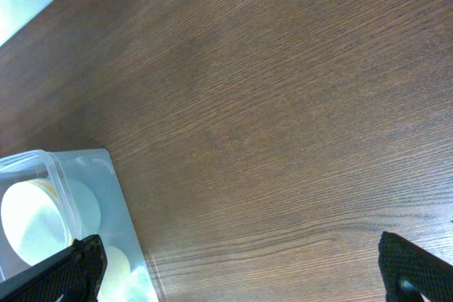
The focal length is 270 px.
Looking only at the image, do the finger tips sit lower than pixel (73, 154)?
Yes.
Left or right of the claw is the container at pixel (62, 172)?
Left.
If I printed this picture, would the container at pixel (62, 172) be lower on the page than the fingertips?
No.
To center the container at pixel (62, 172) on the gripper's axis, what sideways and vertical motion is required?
19.3 centimeters to the left / 7.6 centimeters down.
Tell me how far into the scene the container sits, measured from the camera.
29.9 centimeters.
